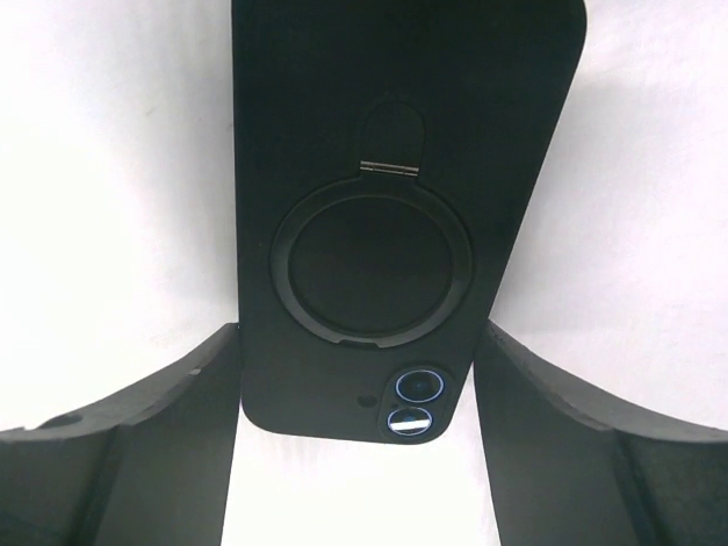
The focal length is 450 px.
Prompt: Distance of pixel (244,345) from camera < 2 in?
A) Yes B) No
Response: B

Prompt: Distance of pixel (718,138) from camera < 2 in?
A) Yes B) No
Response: B

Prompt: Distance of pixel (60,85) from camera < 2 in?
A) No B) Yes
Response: A

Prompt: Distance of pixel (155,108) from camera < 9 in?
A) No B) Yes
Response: B

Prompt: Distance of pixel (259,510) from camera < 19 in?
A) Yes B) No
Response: A

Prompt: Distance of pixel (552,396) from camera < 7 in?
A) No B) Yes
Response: B

